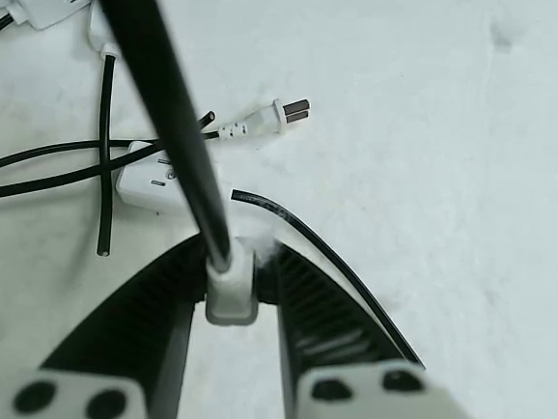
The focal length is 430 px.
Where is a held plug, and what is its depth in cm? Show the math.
Pixel: (229, 294)
Edge pixels: (207, 282), (253, 282)
Span in pixels = 253 − 207 = 46 px
True span ≈ 1.3 cm
Distance = focal length × true span ÷ span in pixels = 430 × 1.3 ÷ 46 = 12.2 cm
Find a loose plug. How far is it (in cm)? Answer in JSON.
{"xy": [272, 118], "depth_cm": 23.9}
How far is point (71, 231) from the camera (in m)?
0.216
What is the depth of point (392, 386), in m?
0.076
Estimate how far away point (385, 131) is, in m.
0.256
